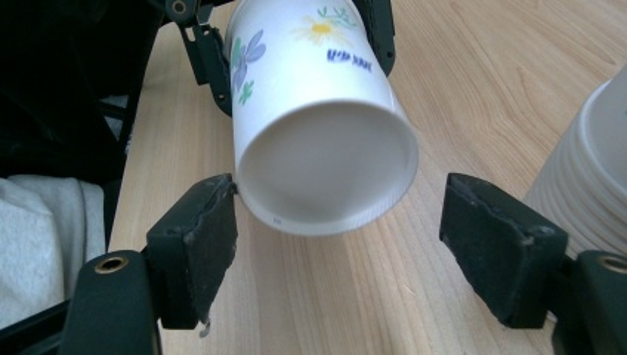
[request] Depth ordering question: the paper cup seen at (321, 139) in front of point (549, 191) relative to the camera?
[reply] yep
